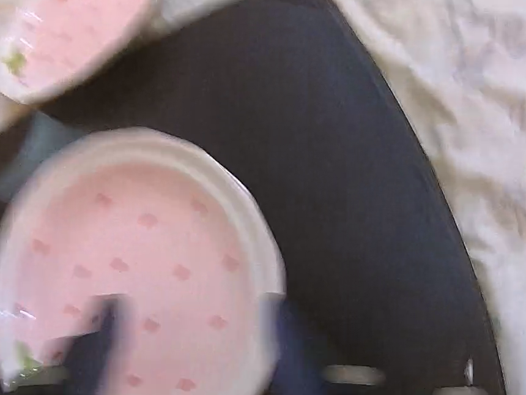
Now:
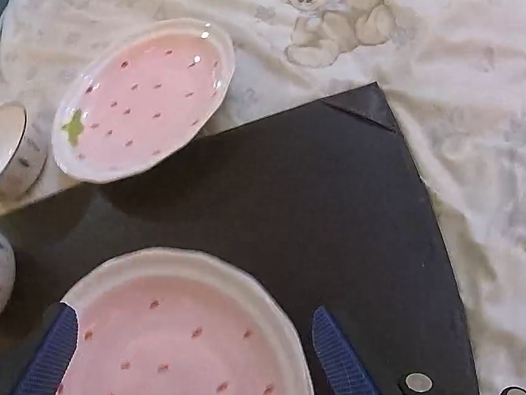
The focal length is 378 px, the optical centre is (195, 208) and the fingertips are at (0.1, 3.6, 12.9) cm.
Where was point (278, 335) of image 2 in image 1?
[232, 201]
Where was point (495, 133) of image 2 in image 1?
out of view
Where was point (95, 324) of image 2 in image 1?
[46, 234]
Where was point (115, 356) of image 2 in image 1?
[68, 263]
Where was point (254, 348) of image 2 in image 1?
[209, 222]
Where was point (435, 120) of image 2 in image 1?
out of view
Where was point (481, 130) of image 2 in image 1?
out of view
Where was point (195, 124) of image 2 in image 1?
[131, 29]
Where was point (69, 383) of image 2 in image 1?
[27, 303]
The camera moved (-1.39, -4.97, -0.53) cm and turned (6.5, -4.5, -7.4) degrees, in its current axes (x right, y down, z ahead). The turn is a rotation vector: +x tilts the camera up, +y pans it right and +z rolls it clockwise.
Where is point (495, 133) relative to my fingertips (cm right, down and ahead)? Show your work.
Match in image 1: out of view, so can't triangulate
Estimated depth ≈ 19.2 cm
Right of the camera ≈ 20.3 cm
Down from the camera ≈ -5.0 cm
Offset = (right, down, depth) - fingertips = (20.3, -5.0, 19.2) - (0.1, 3.6, 12.9) = (20.2, -8.6, 6.3) cm
Between the fingers? no
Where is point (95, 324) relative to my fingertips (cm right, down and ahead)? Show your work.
Match in image 1: (46, 234)
Lens distortion: too large to triangulate
Estimated depth ≈ 25.5 cm
Right of the camera ≈ -7.1 cm
Down from the camera ≈ 8.3 cm
Offset = (right, down, depth) - fingertips = (-7.1, 8.3, 25.5) - (0.1, 3.6, 12.9) = (-7.2, 4.7, 12.6) cm
Between the fingers? no
